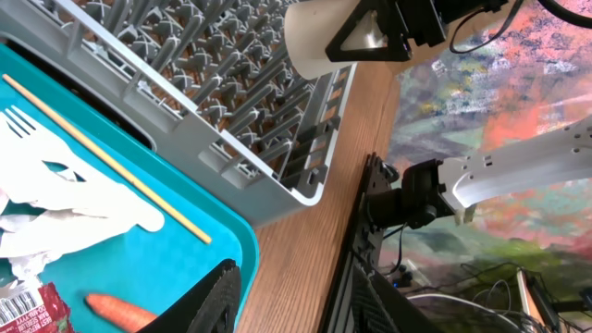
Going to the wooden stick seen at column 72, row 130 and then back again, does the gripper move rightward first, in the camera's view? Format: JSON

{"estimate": "no"}

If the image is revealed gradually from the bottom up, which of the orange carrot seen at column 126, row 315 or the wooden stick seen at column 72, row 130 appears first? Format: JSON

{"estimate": "the orange carrot"}

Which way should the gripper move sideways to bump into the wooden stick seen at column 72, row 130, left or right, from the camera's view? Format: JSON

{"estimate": "left"}

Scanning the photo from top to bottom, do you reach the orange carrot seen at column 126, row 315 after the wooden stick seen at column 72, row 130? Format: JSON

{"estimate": "yes"}

